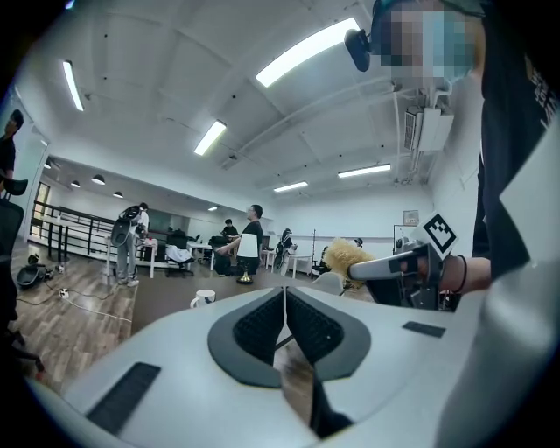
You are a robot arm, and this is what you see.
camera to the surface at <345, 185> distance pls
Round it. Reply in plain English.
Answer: The distance from the camera to the surface at <345, 185> is 400 cm.
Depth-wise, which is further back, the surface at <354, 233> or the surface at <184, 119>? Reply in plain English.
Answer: Of the pair the surface at <354, 233> and the surface at <184, 119>, the one farther out is the surface at <354, 233>.
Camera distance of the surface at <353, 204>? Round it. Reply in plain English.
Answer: The distance from the camera to the surface at <353, 204> is 404 cm.
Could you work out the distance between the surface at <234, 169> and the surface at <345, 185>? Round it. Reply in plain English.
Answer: The Euclidean distance from the surface at <234, 169> to the surface at <345, 185> measures 378 cm.
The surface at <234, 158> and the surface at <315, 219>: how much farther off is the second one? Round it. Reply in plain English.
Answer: The front-to-back separation from the surface at <234, 158> back to the surface at <315, 219> is 205 cm.
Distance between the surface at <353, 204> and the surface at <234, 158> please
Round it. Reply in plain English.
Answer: The surface at <234, 158> lies at a distance from the surface at <353, 204> of about 379 cm.
